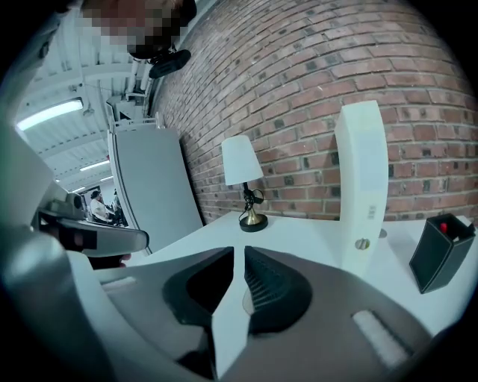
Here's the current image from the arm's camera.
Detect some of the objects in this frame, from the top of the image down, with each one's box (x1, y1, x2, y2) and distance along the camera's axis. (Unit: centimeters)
1. grey partition panel: [115, 129, 202, 252]; 74.7 cm
2. table lamp: [222, 135, 268, 232]; 39.7 cm

